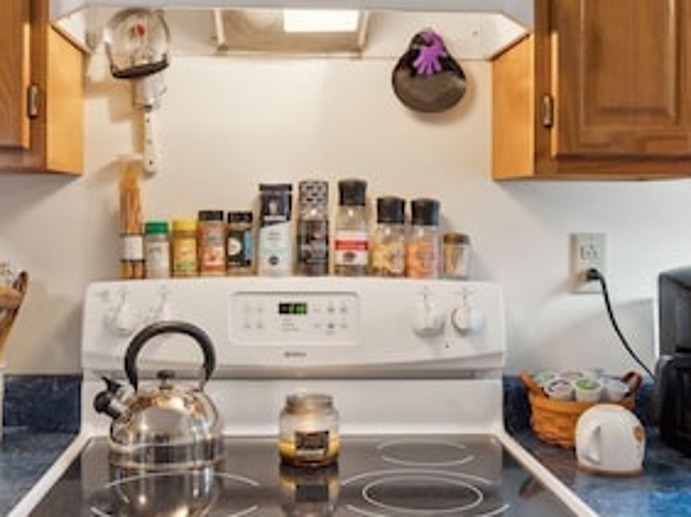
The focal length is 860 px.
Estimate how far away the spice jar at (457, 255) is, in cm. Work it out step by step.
Opposite edges: (456, 231), (456, 279)
Real size ≈ 9.7 cm
Apparent size = 279 - 231 = 48 px
Distance from the camera = focal length × real size / apparent size = 860 × 9.7 / 48 = 173.8 cm
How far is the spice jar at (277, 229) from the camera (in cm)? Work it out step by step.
Opposite edges: (274, 183), (274, 276)
Real size ≈ 18.3 cm
Apparent size = 276 - 183 = 93 px
Distance from the camera = focal length × real size / apparent size = 860 × 18.3 / 93 = 169.2 cm
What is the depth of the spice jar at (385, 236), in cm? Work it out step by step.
Opposite edges: (388, 195), (388, 277)
Real size ≈ 16.2 cm
Apparent size = 277 - 195 = 82 px
Distance from the camera = focal length × real size / apparent size = 860 × 16.2 / 82 = 169.9 cm
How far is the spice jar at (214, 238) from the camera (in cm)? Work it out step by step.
Opposite edges: (212, 209), (211, 276)
Real size ≈ 13.0 cm
Apparent size = √((212 - 211)² + (276 - 209)²) = 67 px
Distance from the camera = focal length × real size / apparent size = 860 × 13.0 / 67 = 166.9 cm
